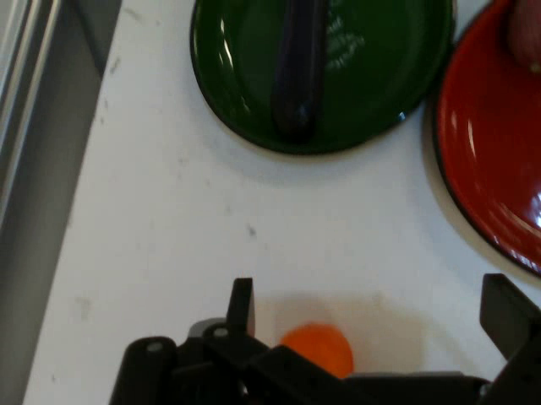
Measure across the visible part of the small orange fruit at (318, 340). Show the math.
True size ≈ 5.2 cm
Opposite edges: (295, 327), (353, 362)
Size in pixels = √((353 − 295)² + (362 − 327)²) = 68 px
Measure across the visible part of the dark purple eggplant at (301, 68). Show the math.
True size ≈ 3.9 cm
Opposite edges: (278, 64), (323, 72)
Size in pixels = √((323 − 278)² + (72 − 64)²) = 46 px
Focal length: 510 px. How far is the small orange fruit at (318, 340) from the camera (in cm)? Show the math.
Depth = focal length × true size ÷ size in pixels = 510 × 5.2 ÷ 68 = 39.0 cm
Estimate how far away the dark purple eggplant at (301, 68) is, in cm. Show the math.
Depth = focal length × true size ÷ size in pixels = 510 × 3.9 ÷ 46 = 43.2 cm
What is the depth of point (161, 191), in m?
0.484
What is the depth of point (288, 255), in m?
0.440
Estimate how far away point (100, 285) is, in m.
0.485
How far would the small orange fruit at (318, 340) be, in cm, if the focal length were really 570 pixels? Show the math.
Depth = focal length × true size ÷ size in pixels = 570 × 5.2 ÷ 68 = 43.6 cm
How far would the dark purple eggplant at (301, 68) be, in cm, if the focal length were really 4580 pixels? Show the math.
Depth = focal length × true size ÷ size in pixels = 4580 × 3.9 ÷ 46 = 388.3 cm
